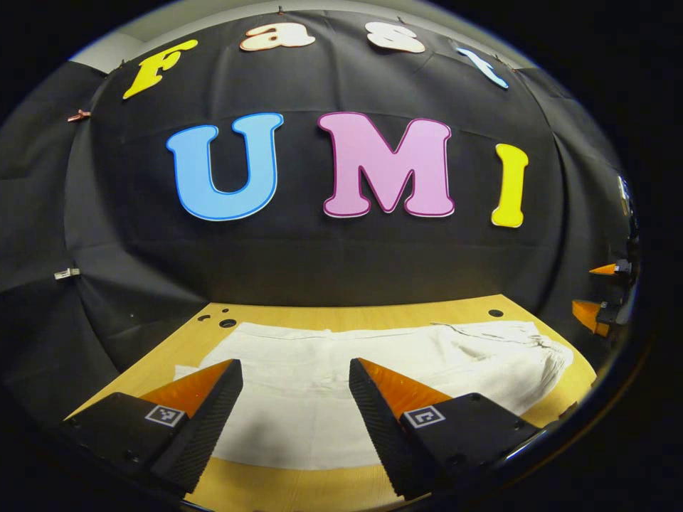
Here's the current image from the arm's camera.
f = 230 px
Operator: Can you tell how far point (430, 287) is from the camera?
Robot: 0.603 meters
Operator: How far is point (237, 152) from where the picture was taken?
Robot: 0.409 meters
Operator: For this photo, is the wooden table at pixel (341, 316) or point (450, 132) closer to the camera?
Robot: Point (450, 132)
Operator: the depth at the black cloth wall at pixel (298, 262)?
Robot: 0.546 meters
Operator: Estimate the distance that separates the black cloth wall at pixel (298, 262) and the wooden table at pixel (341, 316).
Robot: 0.199 meters
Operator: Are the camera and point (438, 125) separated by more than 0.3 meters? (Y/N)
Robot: Y
